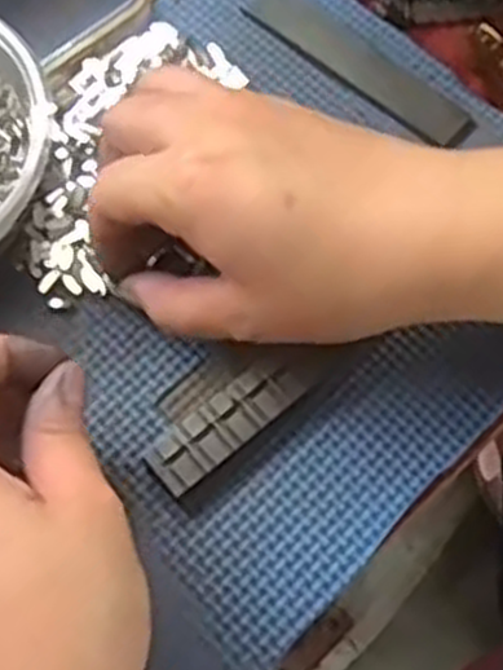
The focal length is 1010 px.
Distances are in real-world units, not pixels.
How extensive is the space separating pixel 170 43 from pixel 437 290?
0.168 meters

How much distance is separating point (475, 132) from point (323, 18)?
7.7 centimetres

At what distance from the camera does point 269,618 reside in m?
0.316

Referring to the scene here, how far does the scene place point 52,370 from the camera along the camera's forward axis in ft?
0.997

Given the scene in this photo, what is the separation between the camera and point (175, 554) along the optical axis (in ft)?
1.056

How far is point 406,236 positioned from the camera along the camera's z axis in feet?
0.946

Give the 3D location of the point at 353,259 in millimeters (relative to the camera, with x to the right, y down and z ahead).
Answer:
(29, -22, 291)

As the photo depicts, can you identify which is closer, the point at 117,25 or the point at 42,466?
the point at 42,466

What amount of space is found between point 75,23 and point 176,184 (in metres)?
0.137

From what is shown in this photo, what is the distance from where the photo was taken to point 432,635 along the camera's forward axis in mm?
1039

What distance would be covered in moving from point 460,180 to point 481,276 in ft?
0.092

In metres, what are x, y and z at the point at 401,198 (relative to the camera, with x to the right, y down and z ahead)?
(0.042, -0.038, 0.288)

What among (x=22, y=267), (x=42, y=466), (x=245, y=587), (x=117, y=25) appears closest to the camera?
(x=42, y=466)

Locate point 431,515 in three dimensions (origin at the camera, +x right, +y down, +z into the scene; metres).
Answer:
(0.192, 0.194, 1.086)

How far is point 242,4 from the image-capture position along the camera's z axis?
404 mm

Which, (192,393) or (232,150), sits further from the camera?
(192,393)

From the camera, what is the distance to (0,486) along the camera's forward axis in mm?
257

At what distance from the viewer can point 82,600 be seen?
0.804 feet

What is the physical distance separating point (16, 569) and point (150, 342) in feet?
0.415

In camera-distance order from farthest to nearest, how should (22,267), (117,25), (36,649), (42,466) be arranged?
1. (117,25)
2. (22,267)
3. (42,466)
4. (36,649)

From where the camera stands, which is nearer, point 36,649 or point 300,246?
point 36,649

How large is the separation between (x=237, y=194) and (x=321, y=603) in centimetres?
13.2

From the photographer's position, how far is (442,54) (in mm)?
401
